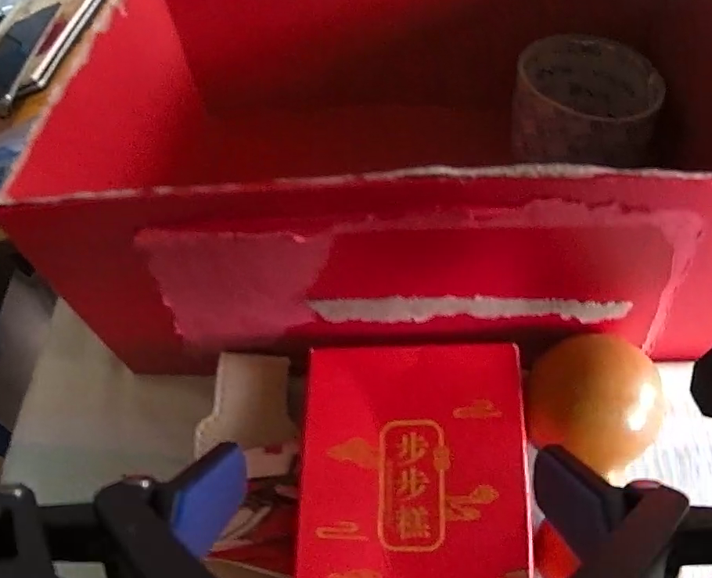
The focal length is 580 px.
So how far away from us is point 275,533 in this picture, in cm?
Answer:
20.6 centimetres
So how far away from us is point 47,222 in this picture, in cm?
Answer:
18.2 centimetres
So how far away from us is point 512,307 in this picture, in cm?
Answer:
21.1 centimetres
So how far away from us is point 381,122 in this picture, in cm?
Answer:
36.2 centimetres
